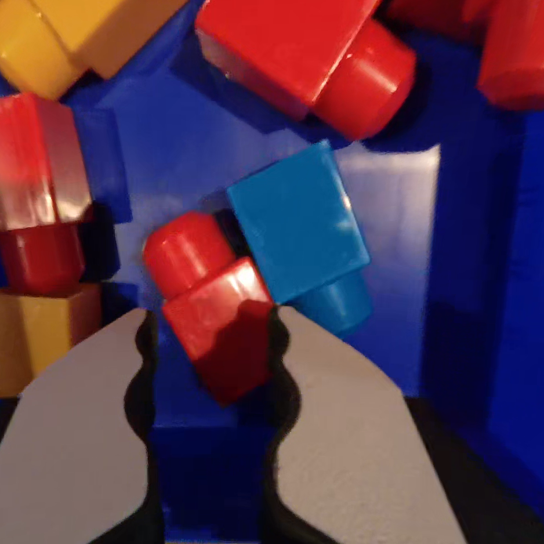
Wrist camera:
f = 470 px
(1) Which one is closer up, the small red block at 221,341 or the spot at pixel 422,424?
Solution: spot at pixel 422,424
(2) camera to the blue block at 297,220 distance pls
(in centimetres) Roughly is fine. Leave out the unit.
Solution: 14
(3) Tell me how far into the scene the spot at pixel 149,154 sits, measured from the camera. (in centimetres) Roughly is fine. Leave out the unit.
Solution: 17
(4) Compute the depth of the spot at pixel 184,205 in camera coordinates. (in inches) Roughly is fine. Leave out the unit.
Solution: 7
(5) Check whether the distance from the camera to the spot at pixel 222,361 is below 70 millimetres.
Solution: No
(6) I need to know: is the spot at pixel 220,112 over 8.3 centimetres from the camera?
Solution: Yes
